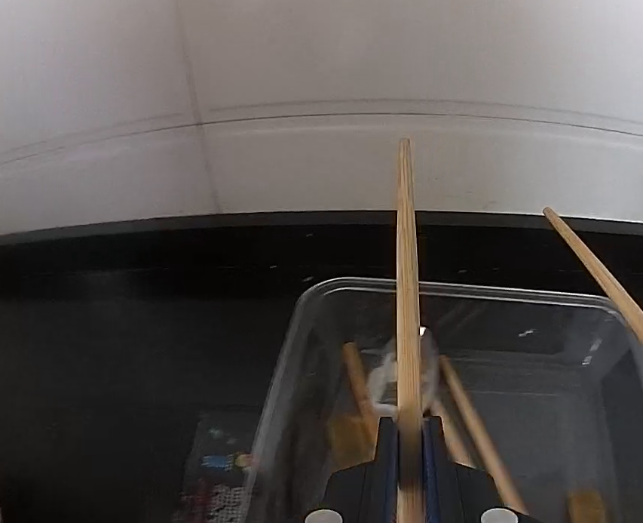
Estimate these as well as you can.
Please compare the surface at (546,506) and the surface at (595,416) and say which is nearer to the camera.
surface at (546,506)

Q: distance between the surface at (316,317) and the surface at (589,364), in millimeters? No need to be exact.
180

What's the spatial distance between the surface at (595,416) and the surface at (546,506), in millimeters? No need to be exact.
69

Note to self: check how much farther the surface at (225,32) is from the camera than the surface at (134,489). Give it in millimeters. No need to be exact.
49

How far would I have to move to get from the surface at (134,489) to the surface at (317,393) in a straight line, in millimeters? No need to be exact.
130

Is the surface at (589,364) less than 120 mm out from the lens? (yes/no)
no

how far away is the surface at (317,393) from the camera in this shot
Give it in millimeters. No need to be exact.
271

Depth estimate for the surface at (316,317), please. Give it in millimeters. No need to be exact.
282

